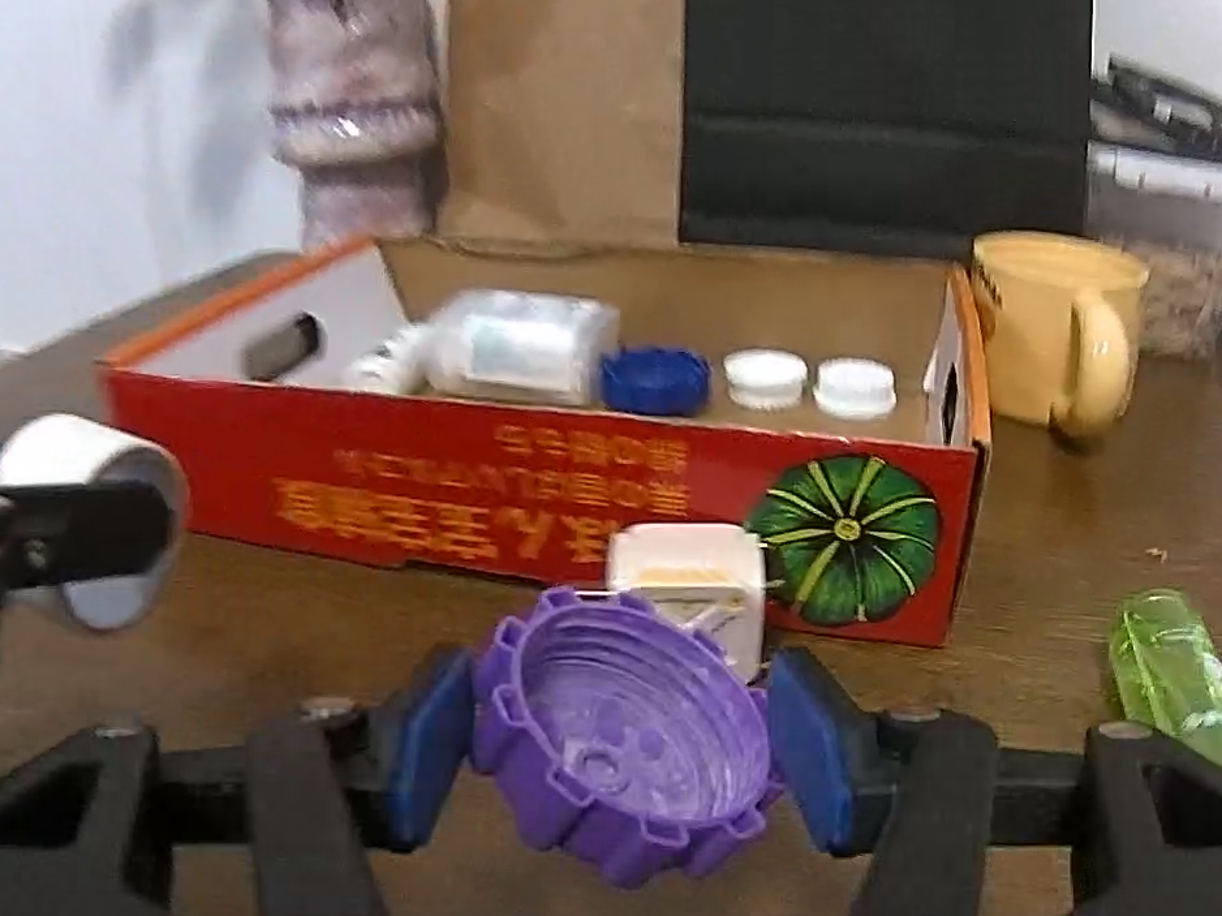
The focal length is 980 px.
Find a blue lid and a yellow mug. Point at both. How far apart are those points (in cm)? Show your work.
Blue lid: pixel (654, 378), depth ≈ 45.9 cm
Yellow mug: pixel (1058, 339), depth ≈ 43.1 cm
Difference across the image ≈ 19.4 cm
Depth difference = 45.9 − 43.1 = 2.8 cm
Distance = √(difference across the image² + depth difference²) = √(19.4² + 2.8²) = 19.6 cm
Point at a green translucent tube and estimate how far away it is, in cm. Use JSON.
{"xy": [1188, 686], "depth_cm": 22.5}
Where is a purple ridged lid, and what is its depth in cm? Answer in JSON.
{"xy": [622, 738], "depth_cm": 13.5}
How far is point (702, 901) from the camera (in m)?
0.21
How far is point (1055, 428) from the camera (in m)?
0.45
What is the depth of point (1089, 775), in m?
0.08
